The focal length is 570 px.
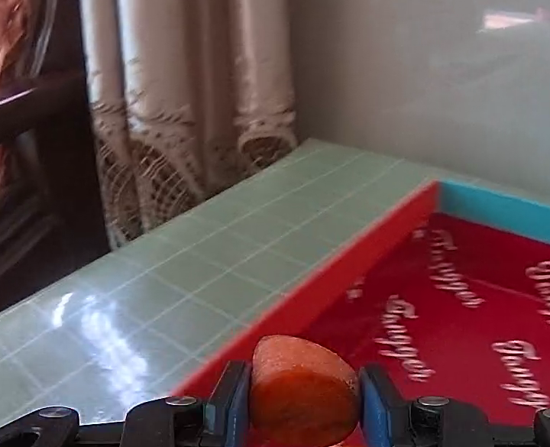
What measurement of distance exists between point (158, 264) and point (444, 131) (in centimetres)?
30.2

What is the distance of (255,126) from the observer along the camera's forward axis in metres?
0.560

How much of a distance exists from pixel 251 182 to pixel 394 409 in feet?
1.195

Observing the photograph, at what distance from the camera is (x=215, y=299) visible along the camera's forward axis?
0.320 meters

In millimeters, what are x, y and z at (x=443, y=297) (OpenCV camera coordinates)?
(93, 41, 306)

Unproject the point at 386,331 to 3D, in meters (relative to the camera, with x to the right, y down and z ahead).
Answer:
(0.056, 0.055, 0.283)

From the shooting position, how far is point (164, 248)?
370mm

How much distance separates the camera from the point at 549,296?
292 millimetres

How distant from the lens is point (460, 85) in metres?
0.485

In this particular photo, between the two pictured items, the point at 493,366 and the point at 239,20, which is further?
the point at 239,20

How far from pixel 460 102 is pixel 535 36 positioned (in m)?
0.097

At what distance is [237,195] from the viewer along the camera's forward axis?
1.445 feet

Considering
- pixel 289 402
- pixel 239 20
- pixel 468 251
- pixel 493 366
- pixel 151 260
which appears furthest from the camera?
pixel 239 20

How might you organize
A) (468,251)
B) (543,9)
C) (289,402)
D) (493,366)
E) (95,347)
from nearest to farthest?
1. (289,402)
2. (493,366)
3. (95,347)
4. (468,251)
5. (543,9)

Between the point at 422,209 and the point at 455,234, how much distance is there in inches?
1.24

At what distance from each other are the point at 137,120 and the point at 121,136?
3.7cm

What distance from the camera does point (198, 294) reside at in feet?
1.064

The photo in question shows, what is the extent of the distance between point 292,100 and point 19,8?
0.363 m

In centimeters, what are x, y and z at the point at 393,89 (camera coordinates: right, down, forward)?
(11.3, -13.0, 53.3)

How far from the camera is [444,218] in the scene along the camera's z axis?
1.044 feet

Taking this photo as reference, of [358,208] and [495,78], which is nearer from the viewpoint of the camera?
[358,208]

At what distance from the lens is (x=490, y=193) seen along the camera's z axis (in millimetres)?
297
